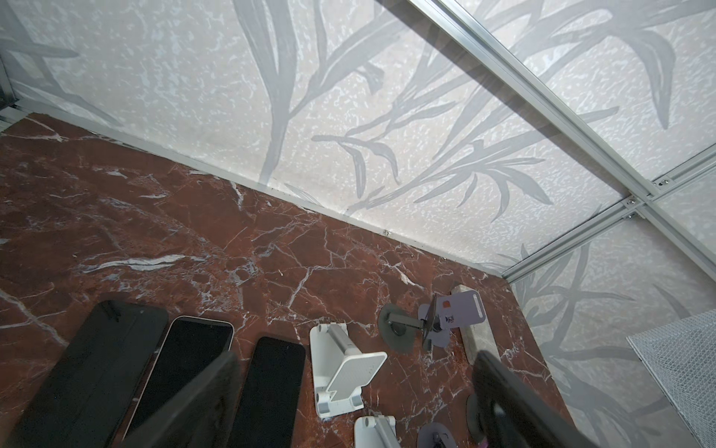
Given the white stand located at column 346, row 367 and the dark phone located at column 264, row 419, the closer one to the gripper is the white stand.
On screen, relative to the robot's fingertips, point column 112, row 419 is lower.
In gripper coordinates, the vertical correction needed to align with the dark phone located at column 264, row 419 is 23.9 cm down.
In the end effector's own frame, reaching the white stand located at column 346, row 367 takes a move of 1.1 cm left, 19.0 cm down and 13.0 cm forward.
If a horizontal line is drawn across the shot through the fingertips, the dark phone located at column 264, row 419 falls below it.
